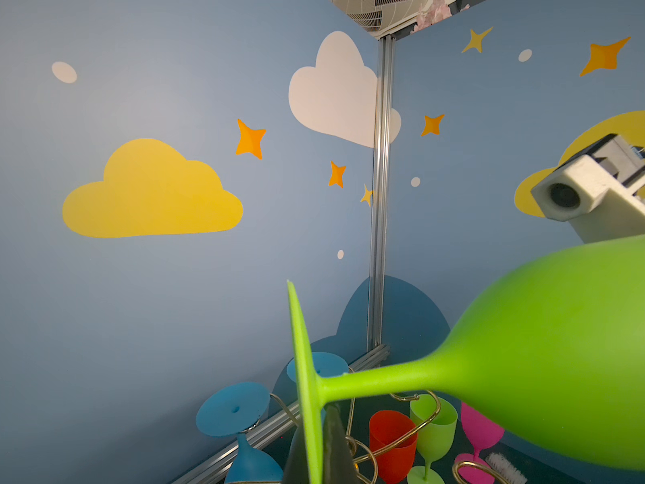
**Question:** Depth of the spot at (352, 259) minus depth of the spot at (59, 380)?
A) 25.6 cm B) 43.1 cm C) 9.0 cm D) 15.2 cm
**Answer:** B

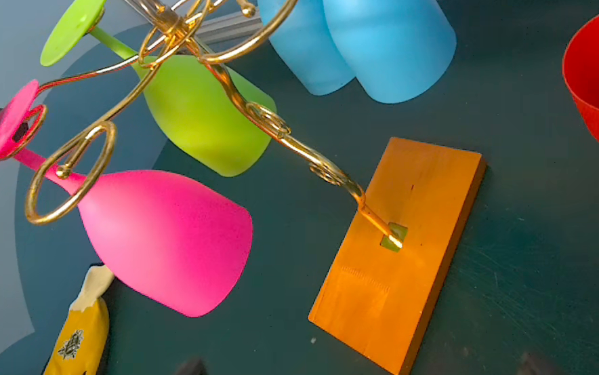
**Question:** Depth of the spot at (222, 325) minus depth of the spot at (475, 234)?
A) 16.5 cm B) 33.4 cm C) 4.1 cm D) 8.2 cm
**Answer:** A

